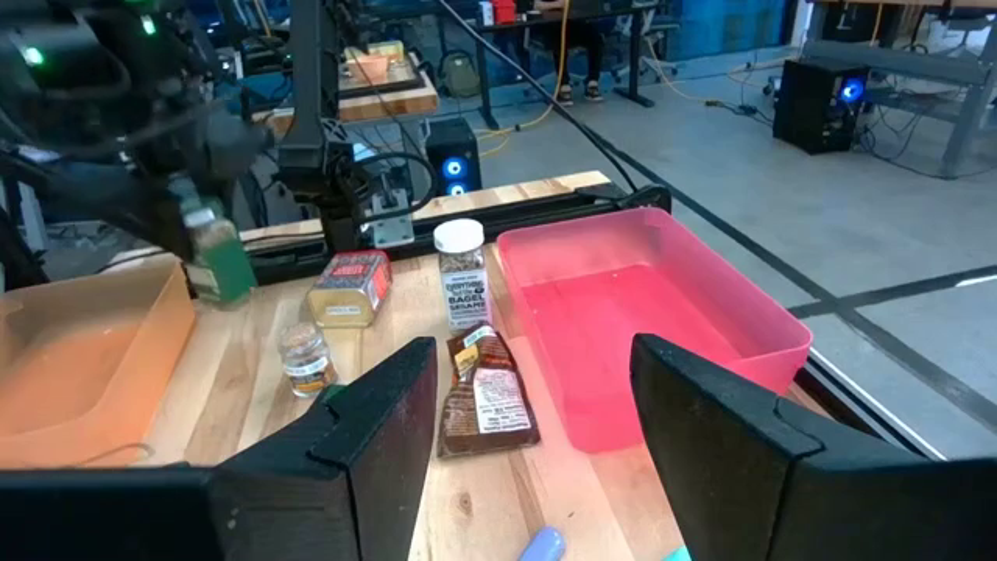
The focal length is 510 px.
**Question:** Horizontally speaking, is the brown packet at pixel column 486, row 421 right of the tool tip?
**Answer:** no

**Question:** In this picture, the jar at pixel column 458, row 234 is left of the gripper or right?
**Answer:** left

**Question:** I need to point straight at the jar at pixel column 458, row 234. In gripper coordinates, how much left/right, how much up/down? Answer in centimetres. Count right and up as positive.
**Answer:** [-4.9, -7.1]

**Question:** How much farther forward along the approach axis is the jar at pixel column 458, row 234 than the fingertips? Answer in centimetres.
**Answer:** 36.8

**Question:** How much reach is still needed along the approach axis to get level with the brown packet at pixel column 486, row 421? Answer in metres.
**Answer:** 0.248

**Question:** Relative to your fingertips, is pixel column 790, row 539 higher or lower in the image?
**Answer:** lower

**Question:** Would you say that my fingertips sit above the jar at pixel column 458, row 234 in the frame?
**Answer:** no

